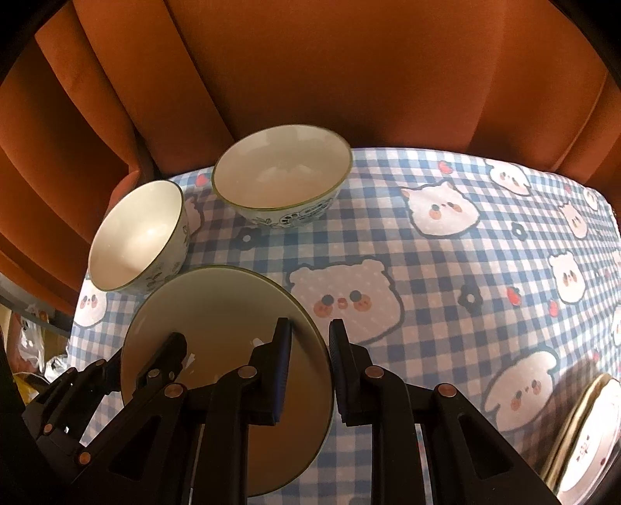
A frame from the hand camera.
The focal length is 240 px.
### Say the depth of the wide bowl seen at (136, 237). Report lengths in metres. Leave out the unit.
0.22

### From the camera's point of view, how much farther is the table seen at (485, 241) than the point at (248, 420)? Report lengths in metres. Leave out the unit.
0.15

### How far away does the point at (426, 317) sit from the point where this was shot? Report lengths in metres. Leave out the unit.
0.19

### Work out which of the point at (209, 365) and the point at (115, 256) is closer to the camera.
point at (209, 365)

